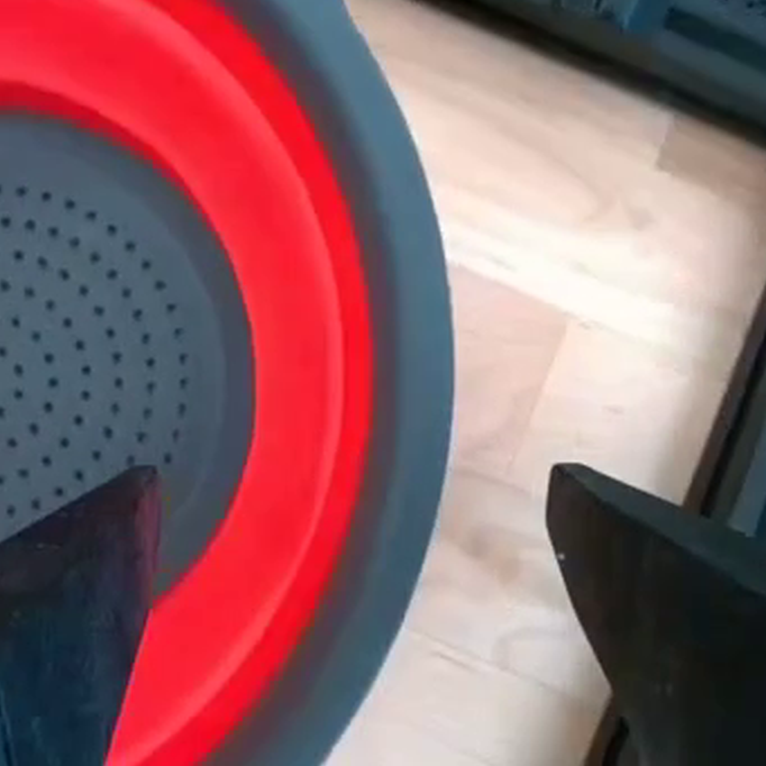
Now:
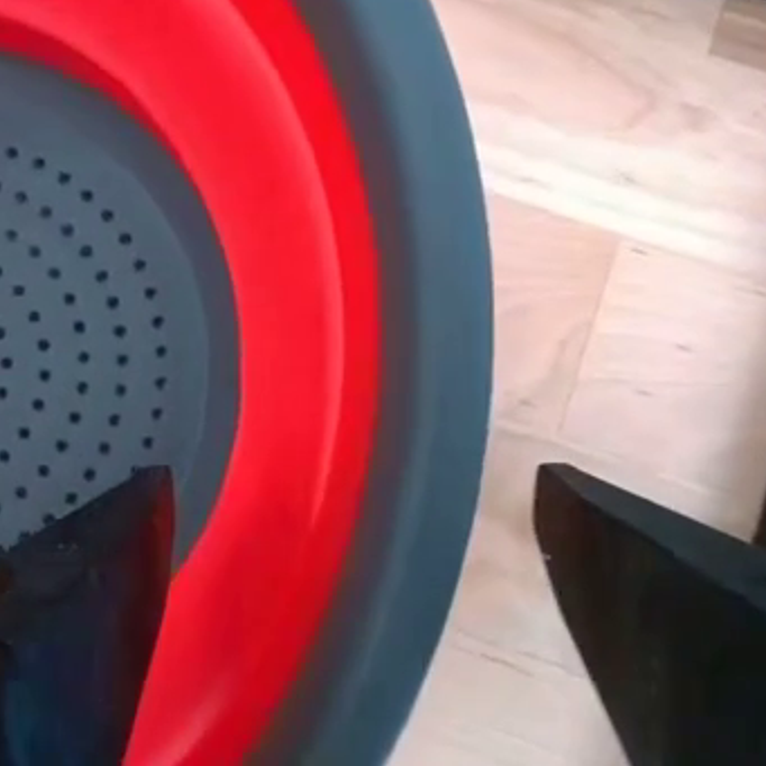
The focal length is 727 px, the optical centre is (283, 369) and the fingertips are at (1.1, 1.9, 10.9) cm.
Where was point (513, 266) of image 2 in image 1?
[481, 331]
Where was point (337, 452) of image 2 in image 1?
[335, 469]
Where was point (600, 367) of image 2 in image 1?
[547, 421]
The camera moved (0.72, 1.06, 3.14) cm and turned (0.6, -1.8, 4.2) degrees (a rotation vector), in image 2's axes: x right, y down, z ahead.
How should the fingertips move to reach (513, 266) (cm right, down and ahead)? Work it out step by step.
Match in image 1: (481, 331)
Lens distortion: small
Without the rotation = (481, 331) rotated by (-0.6, 1.8, -4.2) degrees = (503, 323)
Disparity in y = 323 − 266 = 57 px
Pixels from centre = 323 − 369 = -46 px
Depth = (focal length × move down − pixels from centre × move ahead) ÷ disparity = (727 × 1.06 − (-46) × 3.14) ÷ 57 = (770.62 − (-144.44)) ÷ 57 = 915.06 ÷ 57 = 16.1 cm
Right of the camera = (x − centre x) × depth ÷ focal length = (513 − 283) × 16.1 ÷ 727 = 5.1 cm
Down from the camera = (y − centre y) × depth ÷ focal length = (266 − 369) × 16.1 ÷ 727 = -2.3 cm
Offset = (right, down, depth) − fingertips = (5.1, -2.3, 16.1) − (1.1, 1.9, 10.9) = (4.0, -4.2, 5.2) cm
Between the fingers? no
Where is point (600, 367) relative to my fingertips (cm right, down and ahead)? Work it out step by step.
Match in image 1: (547, 421)
Lens distortion: small
Without the rotation = (547, 421) rotated by (-0.6, 1.8, -4.2) degrees = (577, 409)
Disparity in y = 409 − 367 = 42 px
Pixels from centre = 409 − 369 = 40 px
Depth = (focal length × move down − pixels from centre × move ahead) ÷ disparity = (727 × 1.06 − 40 × 3.14) ÷ 42 = (770.62 − 125.6) ÷ 42 = 645.02 ÷ 42 = 15.4 cm
Right of the camera = (x − centre x) × depth ÷ focal length = (600 − 283) × 15.4 ÷ 727 = 6.7 cm
Down from the camera = (y − centre y) × depth ÷ focal length = (367 − 369) × 15.4 ÷ 727 = 0.0 cm
Offset = (right, down, depth) − fingertips = (6.7, 0.0, 15.4) − (1.1, 1.9, 10.9) = (5.6, -1.9, 4.5) cm
Between the fingers? no
